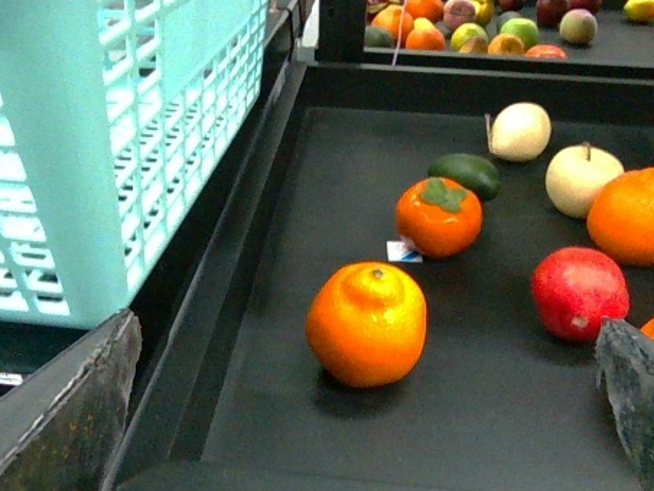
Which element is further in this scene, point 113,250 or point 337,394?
point 337,394

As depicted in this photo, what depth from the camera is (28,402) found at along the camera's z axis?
74 millimetres

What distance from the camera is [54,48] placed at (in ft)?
0.62

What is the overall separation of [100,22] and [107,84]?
0.079 feet

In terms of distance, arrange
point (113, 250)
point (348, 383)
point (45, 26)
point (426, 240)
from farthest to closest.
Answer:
1. point (426, 240)
2. point (348, 383)
3. point (113, 250)
4. point (45, 26)

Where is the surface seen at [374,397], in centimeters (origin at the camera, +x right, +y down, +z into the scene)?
(3.7, 12.0, 46.3)

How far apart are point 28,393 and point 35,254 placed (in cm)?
20.1

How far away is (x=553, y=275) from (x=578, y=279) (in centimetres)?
2.2

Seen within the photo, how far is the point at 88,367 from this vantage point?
0.08 meters

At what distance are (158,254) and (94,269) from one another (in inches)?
3.39

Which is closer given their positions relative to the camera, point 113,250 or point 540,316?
point 113,250

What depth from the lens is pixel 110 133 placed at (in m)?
0.23

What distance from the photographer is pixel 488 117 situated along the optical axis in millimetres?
874

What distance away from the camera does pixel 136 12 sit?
0.810 ft

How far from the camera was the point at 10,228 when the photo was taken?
0.783ft

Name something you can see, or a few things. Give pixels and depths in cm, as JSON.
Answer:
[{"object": "turquoise basket", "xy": [44, 78], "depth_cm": 19.3}, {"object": "knobbed orange", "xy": [365, 322], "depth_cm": 42.8}]

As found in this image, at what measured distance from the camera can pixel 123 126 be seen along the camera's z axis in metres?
0.25

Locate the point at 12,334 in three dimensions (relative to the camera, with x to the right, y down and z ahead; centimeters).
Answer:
(-16.1, 4.5, 29.2)
